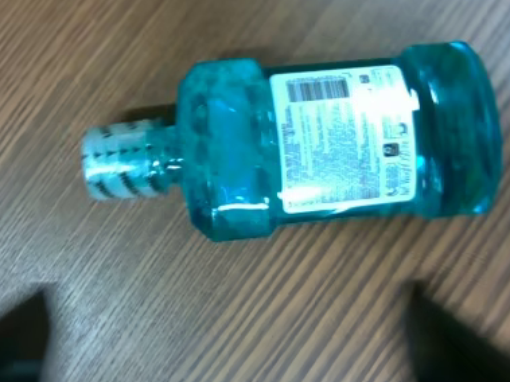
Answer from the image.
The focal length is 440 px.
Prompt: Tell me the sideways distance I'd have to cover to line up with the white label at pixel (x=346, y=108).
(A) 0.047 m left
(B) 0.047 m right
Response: (B)

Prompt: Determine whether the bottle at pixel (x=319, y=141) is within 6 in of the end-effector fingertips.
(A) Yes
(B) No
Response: (A)

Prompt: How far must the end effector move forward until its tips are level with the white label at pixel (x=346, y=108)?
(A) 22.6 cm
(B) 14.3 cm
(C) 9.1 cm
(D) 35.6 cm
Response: (C)

